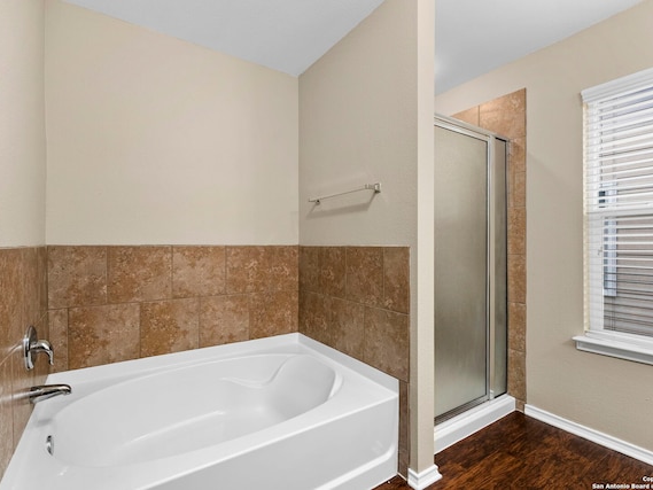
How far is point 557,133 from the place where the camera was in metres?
2.04

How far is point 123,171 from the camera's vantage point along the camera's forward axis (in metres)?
1.82

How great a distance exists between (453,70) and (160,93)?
2.00 m

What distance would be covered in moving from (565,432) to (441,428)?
2.57 ft

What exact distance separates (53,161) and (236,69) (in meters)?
1.21

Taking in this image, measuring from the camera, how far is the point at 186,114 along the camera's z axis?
2.00 metres

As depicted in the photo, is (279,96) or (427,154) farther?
(279,96)

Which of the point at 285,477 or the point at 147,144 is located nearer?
the point at 285,477

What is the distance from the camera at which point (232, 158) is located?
7.09ft

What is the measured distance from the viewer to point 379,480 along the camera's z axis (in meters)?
1.52

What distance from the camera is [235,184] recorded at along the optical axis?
2184 millimetres

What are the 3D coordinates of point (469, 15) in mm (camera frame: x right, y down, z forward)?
(792, -1270, 1817)

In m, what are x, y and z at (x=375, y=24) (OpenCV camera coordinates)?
(0.26, -1.16, 1.73)

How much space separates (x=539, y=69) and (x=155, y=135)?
2.45 m

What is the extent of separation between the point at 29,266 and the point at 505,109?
2818 millimetres

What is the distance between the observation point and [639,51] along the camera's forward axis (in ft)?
5.67

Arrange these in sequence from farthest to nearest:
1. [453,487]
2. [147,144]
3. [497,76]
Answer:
[497,76] > [147,144] > [453,487]

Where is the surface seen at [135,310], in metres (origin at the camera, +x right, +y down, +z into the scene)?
(-1.09, 0.37, 1.85)

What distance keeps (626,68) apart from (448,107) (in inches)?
43.6

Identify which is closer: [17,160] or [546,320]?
[17,160]

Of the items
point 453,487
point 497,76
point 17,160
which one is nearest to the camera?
point 17,160

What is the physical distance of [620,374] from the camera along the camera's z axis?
1.78m

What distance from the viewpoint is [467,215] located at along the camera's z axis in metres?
2.06
